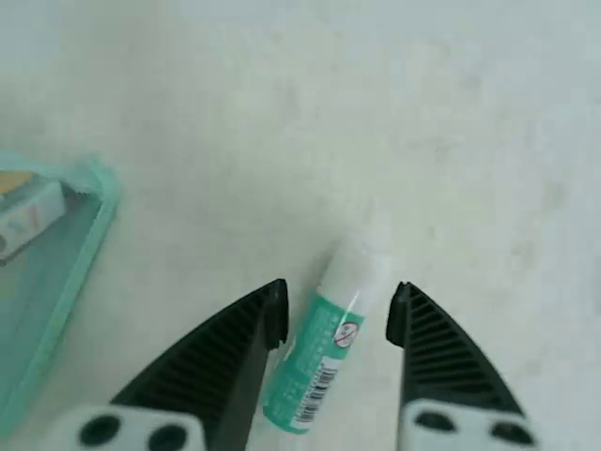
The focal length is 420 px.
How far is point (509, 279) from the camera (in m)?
0.161
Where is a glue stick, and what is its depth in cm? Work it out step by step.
Location: (355, 279)
Edges: (277, 427), (374, 247)
Span in the image = sqrt((374 - 277)^2 + (427 - 247)^2) = 204 px
True span: about 7.8 cm
Distance = focal length * true span / span in the image = 420 * 7.8 / 204 = 16.1 cm
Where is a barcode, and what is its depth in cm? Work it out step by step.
Location: (329, 366)
Edges: (298, 428), (333, 359)
Span in the image = sqrt((333 - 298)^2 + (428 - 359)^2) = 77 px
True span: about 3.0 cm
Distance = focal length * true span / span in the image = 420 * 3.0 / 77 = 16.4 cm
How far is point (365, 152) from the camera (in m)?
0.165
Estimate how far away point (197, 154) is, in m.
0.173
